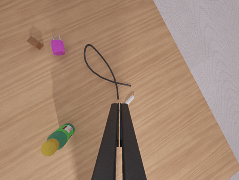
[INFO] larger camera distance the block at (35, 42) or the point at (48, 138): block at (35, 42)
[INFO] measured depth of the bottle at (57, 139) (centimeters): 22.0
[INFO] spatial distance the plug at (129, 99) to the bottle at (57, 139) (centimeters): 21.3
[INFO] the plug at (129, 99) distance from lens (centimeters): 31.9
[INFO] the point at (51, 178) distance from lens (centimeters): 29.4
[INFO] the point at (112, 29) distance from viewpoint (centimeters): 32.9
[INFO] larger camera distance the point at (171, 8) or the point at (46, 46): point at (171, 8)
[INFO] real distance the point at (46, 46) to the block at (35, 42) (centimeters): 2.8
